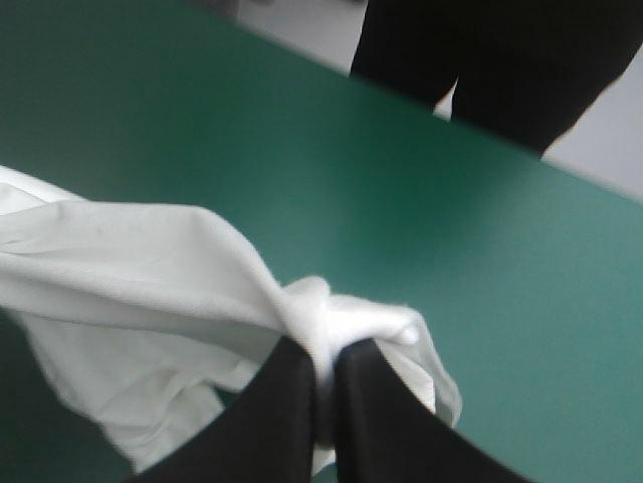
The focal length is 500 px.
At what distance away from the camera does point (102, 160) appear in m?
0.52

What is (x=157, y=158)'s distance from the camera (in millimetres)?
537

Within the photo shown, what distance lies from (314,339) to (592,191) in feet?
2.06

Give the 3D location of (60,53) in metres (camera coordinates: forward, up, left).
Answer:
(0.573, 0.188, 0.297)

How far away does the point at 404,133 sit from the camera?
61.6cm

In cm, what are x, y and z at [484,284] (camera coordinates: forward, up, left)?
(54.0, -7.2, -17.8)

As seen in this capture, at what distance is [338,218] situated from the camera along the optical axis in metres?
0.55

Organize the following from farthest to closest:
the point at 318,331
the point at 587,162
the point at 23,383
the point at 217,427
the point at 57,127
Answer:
1. the point at 587,162
2. the point at 57,127
3. the point at 23,383
4. the point at 318,331
5. the point at 217,427

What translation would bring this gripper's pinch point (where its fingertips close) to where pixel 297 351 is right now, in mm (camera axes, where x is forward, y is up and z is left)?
(-25, 6, 6)

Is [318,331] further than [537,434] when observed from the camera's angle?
No

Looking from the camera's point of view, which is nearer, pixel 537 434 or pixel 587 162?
pixel 537 434

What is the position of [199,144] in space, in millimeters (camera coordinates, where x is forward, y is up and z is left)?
(555, 82, 135)

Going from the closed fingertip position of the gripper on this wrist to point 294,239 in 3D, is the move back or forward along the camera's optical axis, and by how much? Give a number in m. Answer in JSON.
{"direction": "forward", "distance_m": 0.401}

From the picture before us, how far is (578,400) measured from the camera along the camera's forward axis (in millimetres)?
496

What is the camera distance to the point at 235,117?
58.1 centimetres

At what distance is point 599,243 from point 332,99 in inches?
14.28

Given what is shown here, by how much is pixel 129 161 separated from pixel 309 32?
1.23 metres

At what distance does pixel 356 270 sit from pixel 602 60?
0.39 m

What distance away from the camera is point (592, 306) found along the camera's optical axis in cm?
54.9

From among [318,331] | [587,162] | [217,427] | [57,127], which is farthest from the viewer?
[587,162]

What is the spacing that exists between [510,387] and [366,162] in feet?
0.93

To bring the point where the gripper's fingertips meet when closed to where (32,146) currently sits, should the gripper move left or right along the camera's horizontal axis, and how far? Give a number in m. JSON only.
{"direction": "left", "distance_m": 0.297}

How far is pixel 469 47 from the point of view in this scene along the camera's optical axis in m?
0.65

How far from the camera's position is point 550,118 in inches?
27.18

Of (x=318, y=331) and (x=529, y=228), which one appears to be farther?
(x=529, y=228)

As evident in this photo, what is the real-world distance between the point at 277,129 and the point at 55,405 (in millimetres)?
352

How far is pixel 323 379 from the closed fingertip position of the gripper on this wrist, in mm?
22
